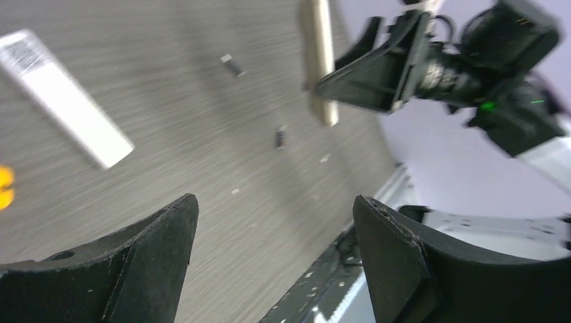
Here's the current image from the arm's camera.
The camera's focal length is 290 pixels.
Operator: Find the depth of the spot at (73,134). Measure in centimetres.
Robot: Approx. 30.3 cm.
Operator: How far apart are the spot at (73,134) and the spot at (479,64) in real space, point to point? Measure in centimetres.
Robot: Approx. 43.7 cm.
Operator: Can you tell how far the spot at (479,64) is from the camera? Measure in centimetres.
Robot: Approx. 30.8 cm.
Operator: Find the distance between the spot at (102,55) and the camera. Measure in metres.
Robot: Approx. 0.343 m.
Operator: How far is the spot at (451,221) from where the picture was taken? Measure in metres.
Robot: Approx. 0.505 m.
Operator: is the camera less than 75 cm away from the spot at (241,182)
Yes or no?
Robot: Yes.
